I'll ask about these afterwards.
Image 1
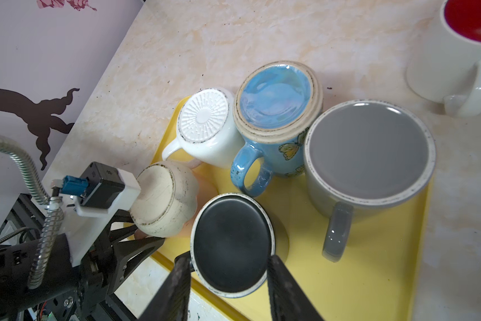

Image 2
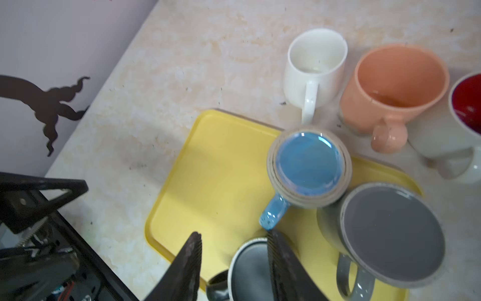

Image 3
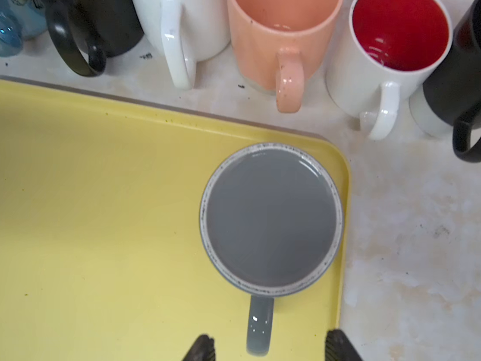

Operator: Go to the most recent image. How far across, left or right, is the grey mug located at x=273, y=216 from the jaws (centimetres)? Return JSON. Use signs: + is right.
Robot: {"right_cm": 0.4}
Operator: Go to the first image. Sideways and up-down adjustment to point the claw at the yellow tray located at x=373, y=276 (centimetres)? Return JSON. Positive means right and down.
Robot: {"right_cm": 15.0, "down_cm": 9.7}
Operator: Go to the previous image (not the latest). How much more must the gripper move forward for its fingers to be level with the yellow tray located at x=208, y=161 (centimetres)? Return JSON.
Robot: {"result_cm": 22.3}
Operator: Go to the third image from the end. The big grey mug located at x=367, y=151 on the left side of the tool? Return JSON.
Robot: {"result": false}
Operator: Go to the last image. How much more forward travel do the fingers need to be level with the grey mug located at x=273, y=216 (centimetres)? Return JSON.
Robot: {"result_cm": 6.6}
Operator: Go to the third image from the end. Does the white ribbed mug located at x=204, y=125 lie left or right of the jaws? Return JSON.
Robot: {"result": "left"}
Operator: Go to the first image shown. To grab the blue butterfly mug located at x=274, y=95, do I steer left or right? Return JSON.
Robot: {"result": "right"}
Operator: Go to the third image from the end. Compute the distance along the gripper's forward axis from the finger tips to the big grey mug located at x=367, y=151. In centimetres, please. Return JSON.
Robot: {"result_cm": 5.6}
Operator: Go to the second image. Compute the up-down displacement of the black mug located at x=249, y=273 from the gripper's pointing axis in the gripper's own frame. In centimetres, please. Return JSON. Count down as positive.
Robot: {"down_cm": 10.8}
